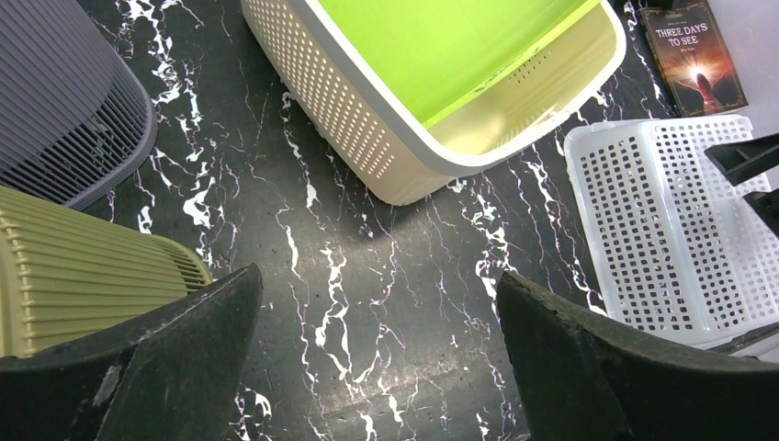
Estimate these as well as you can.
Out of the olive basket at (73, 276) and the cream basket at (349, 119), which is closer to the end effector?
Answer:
olive basket
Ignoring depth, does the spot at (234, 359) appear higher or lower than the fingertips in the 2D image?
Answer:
lower
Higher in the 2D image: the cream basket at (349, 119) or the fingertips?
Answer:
the cream basket at (349, 119)
